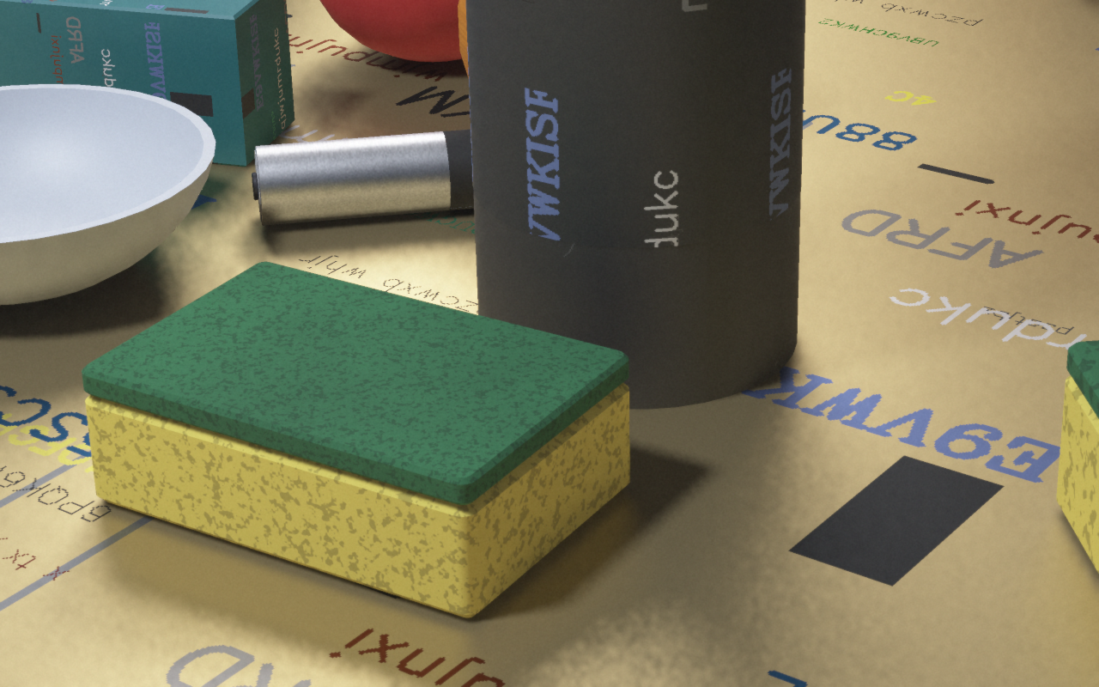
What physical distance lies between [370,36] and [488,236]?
0.647ft

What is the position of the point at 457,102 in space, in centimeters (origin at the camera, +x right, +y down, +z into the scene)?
(-2.7, -7.1, 74.5)

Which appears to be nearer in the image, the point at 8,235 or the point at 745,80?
the point at 745,80

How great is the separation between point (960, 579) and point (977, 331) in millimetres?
113

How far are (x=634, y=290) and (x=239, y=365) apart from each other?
0.091 m

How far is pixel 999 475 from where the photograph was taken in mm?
539

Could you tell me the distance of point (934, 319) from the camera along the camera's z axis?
1.995 ft

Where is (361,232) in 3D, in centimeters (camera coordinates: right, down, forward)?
(-4.9, -2.9, 66.2)

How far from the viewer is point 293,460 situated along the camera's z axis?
501 mm

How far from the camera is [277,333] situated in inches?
21.10

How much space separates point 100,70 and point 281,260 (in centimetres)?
9.7

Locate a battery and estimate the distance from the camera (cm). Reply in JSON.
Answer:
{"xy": [363, 177], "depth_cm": 65.7}

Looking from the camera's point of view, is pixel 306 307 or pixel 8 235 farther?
pixel 8 235

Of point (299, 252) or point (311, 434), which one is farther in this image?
point (299, 252)

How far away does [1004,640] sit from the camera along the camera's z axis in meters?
0.482

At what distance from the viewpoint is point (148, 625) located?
0.494 metres

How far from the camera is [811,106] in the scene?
73.6cm

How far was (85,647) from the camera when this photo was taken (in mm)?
487
